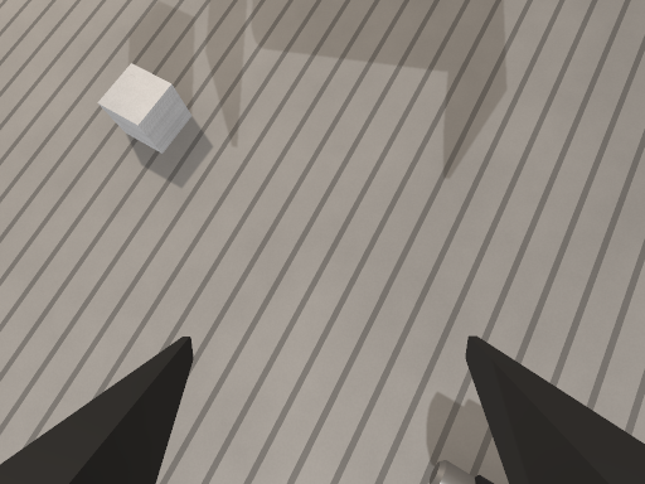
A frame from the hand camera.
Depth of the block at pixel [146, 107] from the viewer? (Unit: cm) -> about 19.5 cm
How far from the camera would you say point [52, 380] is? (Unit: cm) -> about 18.6 cm
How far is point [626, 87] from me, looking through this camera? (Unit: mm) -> about 205 mm
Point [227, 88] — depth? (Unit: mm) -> about 225 mm
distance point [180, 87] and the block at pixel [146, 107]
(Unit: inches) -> about 1.5 in
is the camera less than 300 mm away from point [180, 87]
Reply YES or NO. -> YES
